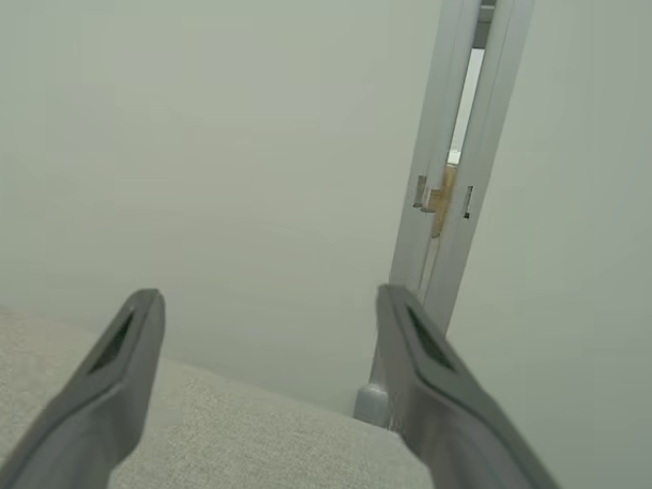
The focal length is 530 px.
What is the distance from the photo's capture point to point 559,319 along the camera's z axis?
59.0cm

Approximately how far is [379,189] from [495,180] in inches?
4.66

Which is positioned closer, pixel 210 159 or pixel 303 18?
pixel 303 18

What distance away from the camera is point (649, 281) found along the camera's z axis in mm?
559

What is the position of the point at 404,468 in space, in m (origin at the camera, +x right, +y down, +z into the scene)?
(0.047, 0.137, 0.330)

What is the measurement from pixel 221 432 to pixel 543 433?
0.44 metres

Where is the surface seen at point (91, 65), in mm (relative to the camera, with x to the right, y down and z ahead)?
(-311, -239, 675)

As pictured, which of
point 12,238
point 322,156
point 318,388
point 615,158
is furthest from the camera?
point 12,238

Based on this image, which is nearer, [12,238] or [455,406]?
[455,406]

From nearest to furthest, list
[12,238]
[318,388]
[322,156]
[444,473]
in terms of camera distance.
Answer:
[444,473] → [322,156] → [318,388] → [12,238]

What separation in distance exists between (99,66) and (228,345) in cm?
41.2

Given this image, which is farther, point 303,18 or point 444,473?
point 303,18

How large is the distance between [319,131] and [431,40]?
147 millimetres

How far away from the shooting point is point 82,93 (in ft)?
2.26

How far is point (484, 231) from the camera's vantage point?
592mm

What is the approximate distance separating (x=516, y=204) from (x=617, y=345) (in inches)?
6.93

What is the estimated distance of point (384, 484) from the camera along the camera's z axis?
0.31 metres

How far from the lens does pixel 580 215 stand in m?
0.56

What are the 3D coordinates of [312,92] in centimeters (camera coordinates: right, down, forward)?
(-1.7, -17.1, 60.7)

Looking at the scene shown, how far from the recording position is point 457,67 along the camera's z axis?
56.4 centimetres

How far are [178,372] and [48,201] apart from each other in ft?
1.63

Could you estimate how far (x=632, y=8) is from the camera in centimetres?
51.5

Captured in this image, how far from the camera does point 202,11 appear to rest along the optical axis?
61.9 cm
